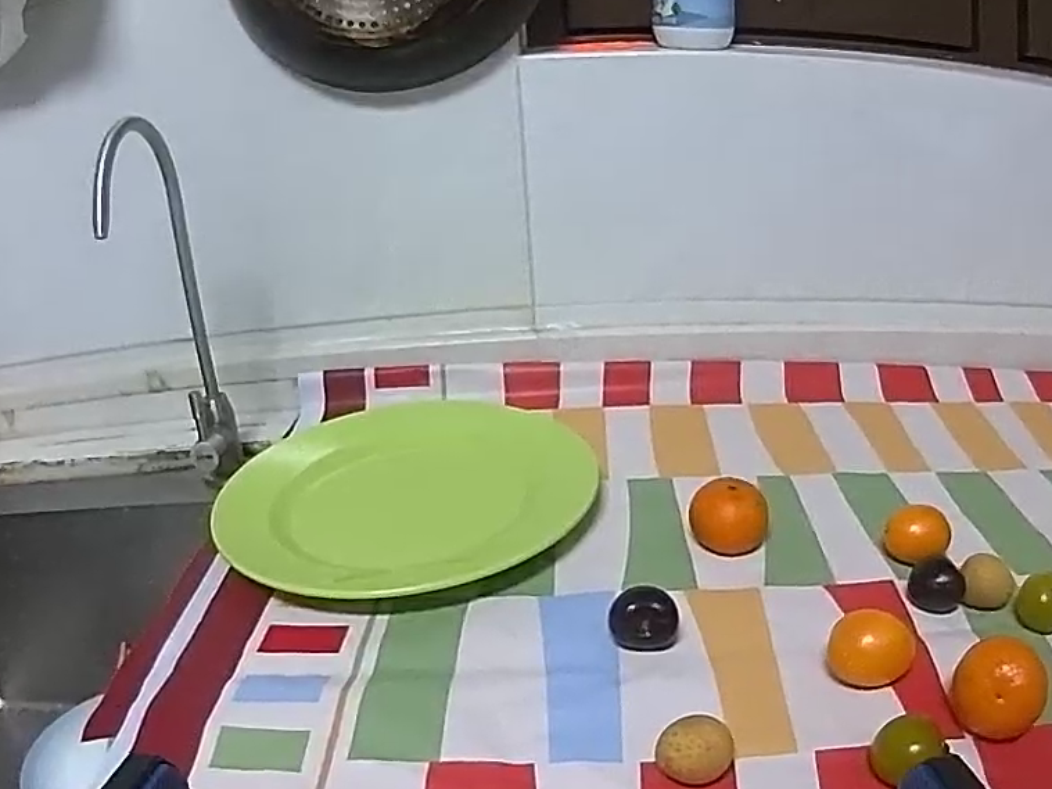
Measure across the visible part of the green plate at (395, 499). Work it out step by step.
Actual size ≈ 21.7 cm
Edges: (212, 529), (597, 470)
Size in the image = √((597 − 212)² + (529 − 470)²) = 389 px
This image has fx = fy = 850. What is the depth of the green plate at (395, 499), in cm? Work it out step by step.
Distance = focal length × actual size ÷ size in the image = 850 × 21.7 ÷ 389 = 47.4 cm
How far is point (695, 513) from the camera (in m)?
0.427
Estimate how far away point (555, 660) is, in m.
0.365
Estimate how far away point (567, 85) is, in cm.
52.9
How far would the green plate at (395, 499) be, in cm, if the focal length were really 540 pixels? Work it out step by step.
Distance = focal length × actual size ÷ size in the image = 540 × 21.7 ÷ 389 = 30.1 cm
